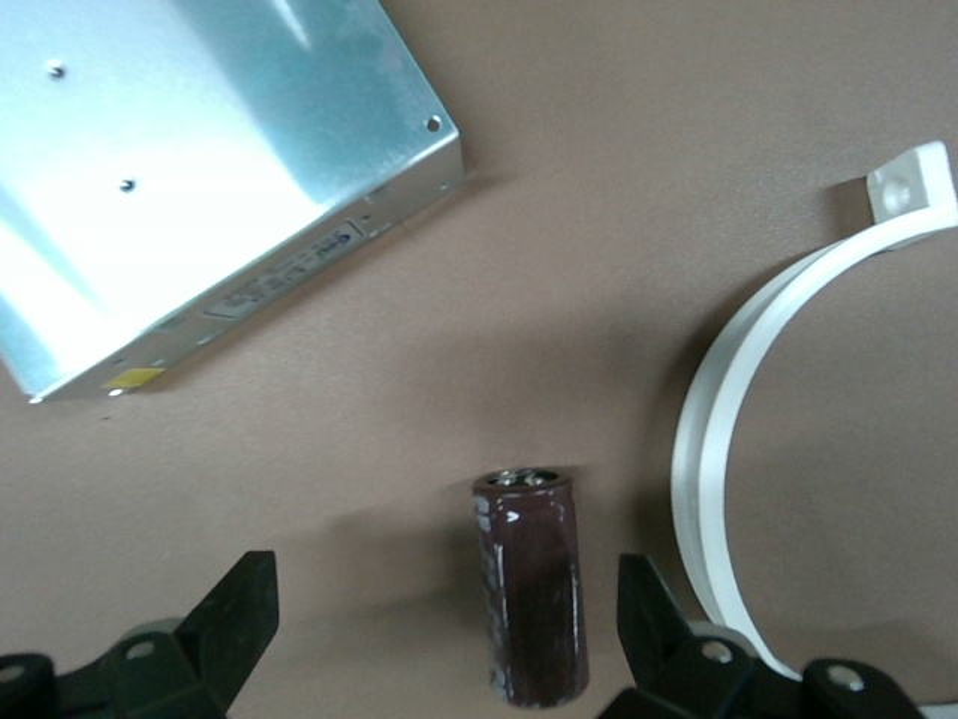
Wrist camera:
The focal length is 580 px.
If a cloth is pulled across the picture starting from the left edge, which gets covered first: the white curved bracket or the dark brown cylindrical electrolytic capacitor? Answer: the dark brown cylindrical electrolytic capacitor
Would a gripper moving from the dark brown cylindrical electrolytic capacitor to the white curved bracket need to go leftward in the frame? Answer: no
